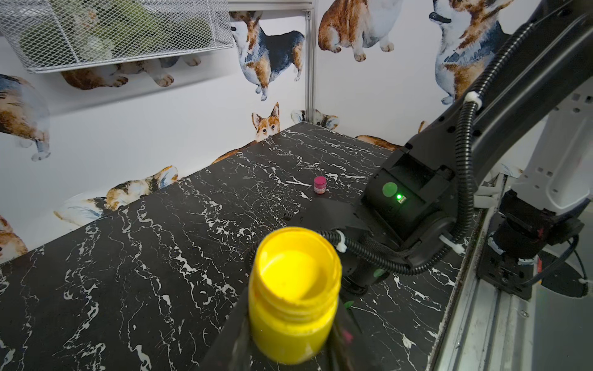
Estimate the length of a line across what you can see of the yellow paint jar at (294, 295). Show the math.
Real size: about 3.0 cm
Edges: (248, 289), (338, 302)
Apparent size = sqrt((338 - 248)^2 + (302 - 289)^2) = 91 px
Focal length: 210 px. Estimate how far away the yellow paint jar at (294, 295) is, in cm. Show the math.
Depth = focal length * real size / apparent size = 210 * 3.0 / 91 = 6.9 cm
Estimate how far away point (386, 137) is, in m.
0.81
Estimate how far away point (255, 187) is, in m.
0.61
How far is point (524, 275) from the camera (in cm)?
37.4
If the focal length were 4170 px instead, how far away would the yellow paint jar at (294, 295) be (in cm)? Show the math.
Depth = focal length * real size / apparent size = 4170 * 3.0 / 91 = 137.5 cm
